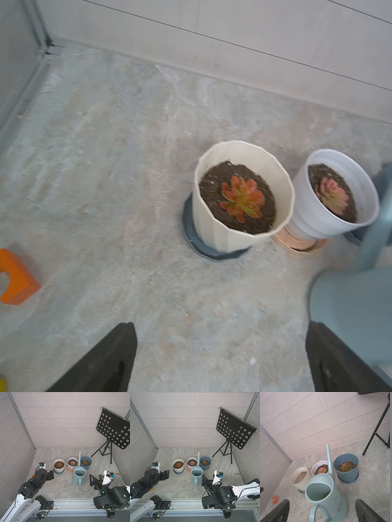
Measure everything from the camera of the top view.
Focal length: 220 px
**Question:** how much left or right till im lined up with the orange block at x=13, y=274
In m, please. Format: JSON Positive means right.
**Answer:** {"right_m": -0.253}

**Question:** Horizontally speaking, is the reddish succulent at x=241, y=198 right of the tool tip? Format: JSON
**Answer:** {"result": true}

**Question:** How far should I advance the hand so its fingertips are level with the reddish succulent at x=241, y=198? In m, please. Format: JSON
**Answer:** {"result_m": 0.215}

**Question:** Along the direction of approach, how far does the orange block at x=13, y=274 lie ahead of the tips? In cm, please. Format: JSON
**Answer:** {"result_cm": 13.9}

